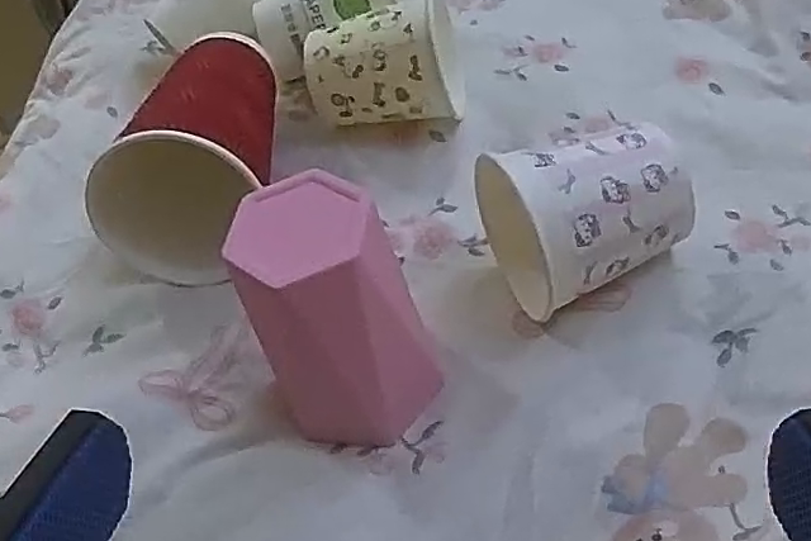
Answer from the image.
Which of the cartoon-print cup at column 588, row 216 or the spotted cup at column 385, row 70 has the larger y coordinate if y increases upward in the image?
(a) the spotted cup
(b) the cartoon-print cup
(a) the spotted cup
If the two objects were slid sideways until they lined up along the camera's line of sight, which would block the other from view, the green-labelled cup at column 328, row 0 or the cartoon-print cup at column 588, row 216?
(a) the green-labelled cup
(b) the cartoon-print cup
(b) the cartoon-print cup
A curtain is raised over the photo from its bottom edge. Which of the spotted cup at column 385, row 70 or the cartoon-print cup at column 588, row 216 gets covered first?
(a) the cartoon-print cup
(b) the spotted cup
(a) the cartoon-print cup
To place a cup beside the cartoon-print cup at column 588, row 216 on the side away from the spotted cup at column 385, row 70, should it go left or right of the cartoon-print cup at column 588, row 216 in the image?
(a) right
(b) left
(a) right
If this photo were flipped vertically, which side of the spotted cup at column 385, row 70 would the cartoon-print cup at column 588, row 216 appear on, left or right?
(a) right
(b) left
(a) right
